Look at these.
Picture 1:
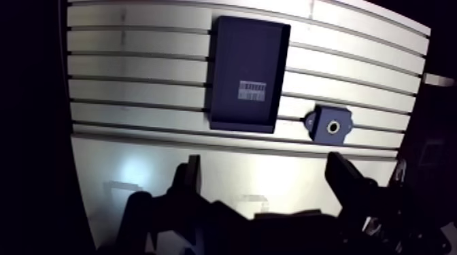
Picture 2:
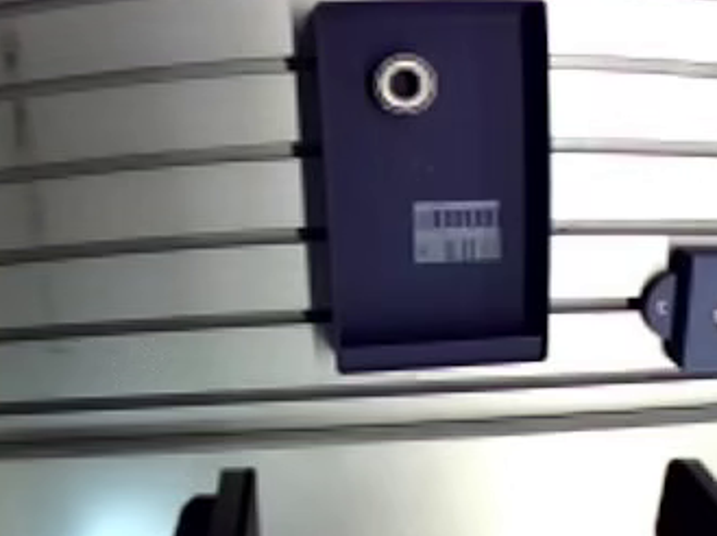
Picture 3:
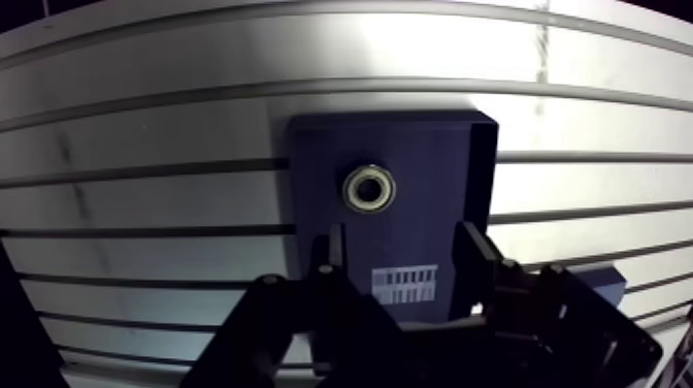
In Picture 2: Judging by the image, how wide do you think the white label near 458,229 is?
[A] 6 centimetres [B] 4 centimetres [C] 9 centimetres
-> B
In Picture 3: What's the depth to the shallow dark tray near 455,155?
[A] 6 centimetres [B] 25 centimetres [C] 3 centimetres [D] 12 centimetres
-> B
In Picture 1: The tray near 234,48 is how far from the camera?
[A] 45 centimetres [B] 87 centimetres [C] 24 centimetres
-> A
